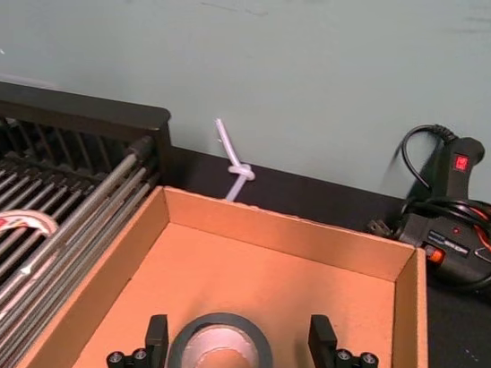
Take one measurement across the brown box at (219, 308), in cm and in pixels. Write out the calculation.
Physical size ≈ 21.5 cm
Edge pixels: (62, 308), (426, 308)
Size in the image = 426 − 62 = 364 px
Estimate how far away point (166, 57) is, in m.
0.335
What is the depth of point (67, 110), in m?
0.286
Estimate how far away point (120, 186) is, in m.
0.259
